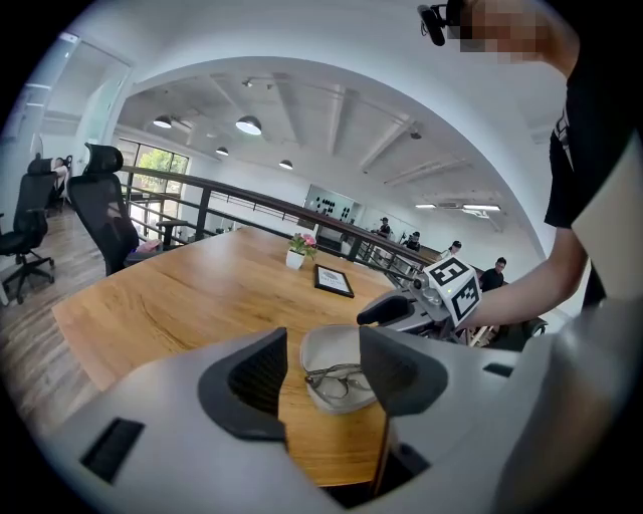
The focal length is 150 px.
Q1. I want to know how far the point at (222,276) is from the camera.
A1. 0.370 m

Q2. In this picture, how far from the camera is the point at (262,185)?
A2. 5.942 m

Q3. Quick one: depth of the case? If it isn't there, say 'can't see it'.
A3. 0.246 m

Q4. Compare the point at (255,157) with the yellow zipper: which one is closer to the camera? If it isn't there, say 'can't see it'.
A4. can't see it

